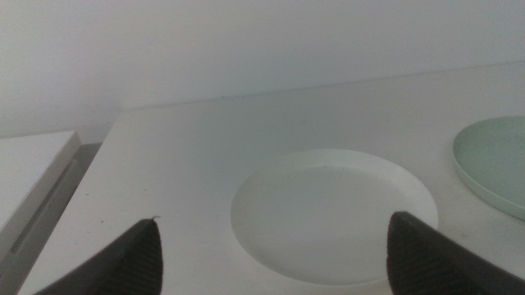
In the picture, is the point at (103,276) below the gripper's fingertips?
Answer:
Yes.
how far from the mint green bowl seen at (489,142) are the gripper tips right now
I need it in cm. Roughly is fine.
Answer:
Approximately 39 centimetres.
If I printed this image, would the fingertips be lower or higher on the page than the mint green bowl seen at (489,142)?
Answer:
Lower.
